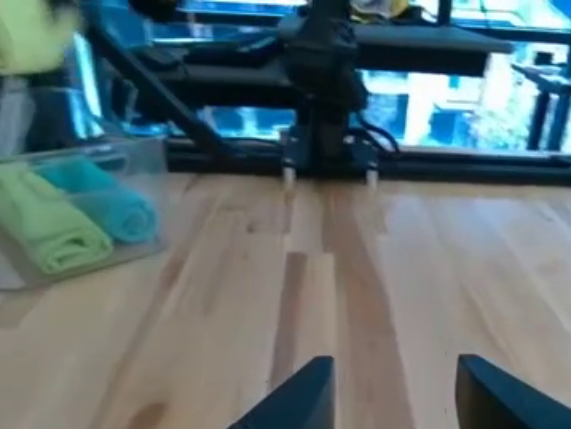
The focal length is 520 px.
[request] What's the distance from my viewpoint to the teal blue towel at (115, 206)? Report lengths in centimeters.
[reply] about 45.3 cm
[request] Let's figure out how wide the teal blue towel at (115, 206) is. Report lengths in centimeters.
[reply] about 3.8 cm
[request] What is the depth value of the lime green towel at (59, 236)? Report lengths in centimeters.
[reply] about 41.4 cm
